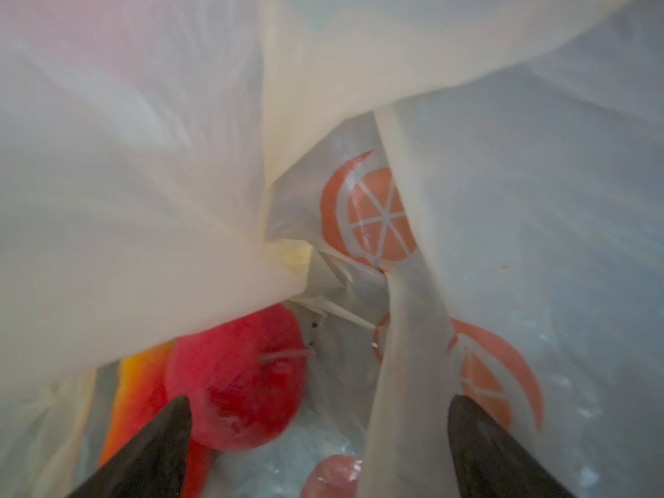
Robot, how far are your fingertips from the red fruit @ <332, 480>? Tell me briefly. Close to 2.6 in.
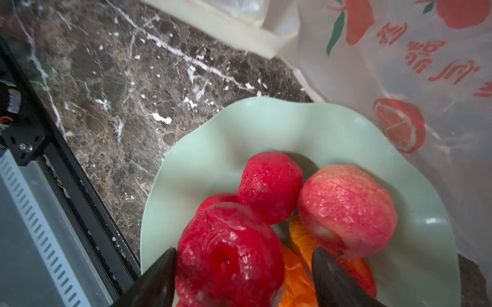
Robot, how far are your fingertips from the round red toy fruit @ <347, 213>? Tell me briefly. Close to 2.5 in.
